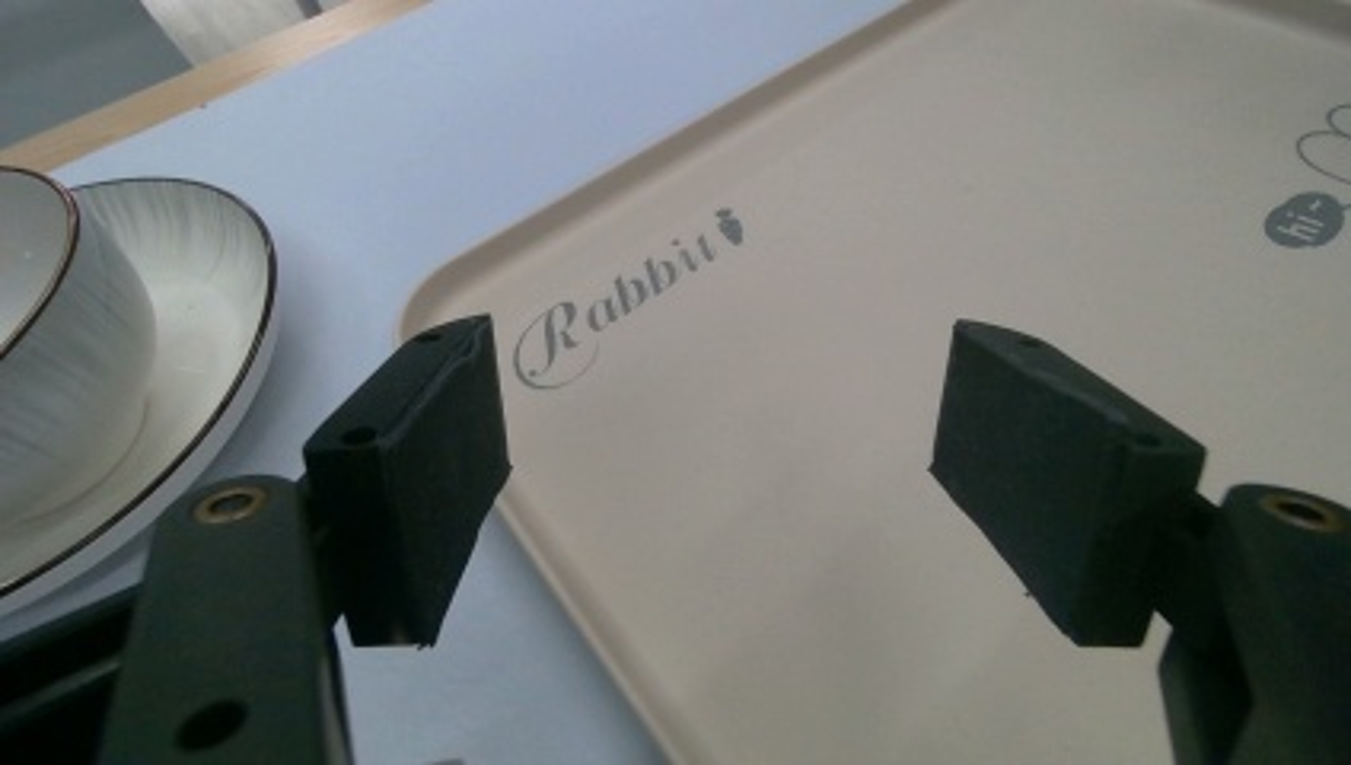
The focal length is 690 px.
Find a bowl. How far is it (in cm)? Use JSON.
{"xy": [78, 313], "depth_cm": 17.7}
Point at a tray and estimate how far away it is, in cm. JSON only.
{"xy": [1053, 167], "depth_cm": 25.9}
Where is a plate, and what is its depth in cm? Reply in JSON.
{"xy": [195, 240], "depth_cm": 27.1}
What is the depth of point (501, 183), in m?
0.297
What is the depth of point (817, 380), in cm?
21.5
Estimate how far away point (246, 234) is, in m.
0.252
